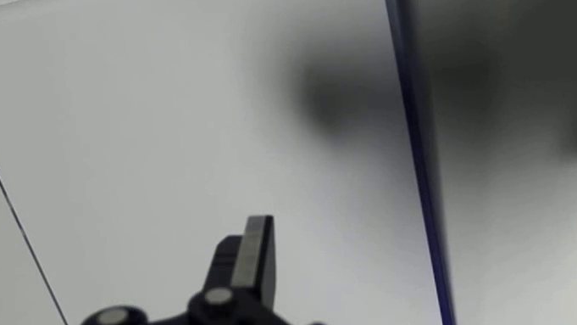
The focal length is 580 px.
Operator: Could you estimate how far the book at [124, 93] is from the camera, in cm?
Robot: approx. 28.6cm
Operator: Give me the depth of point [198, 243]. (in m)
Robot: approx. 0.288m
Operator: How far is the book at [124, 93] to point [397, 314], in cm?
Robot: approx. 16.5cm
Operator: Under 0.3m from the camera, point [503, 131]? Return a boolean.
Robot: true
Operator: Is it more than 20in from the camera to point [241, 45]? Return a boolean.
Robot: false
